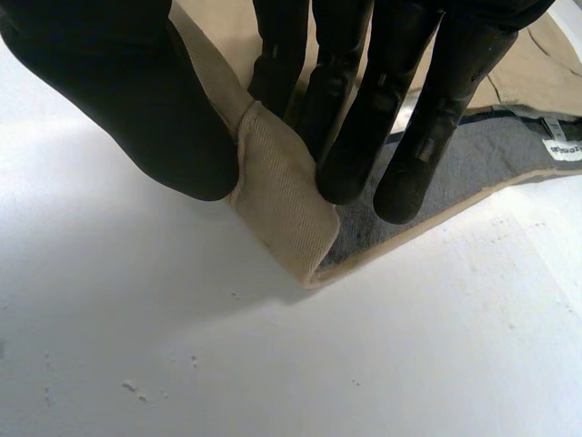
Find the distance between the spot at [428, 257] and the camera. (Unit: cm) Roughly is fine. The camera is 15 centimeters from the spot at [428, 257].
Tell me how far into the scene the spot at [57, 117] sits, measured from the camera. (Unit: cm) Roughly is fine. Maybe 12 centimeters.
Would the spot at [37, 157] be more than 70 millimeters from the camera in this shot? yep
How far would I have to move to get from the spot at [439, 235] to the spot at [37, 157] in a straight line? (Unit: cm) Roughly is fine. Approximately 16 centimeters.
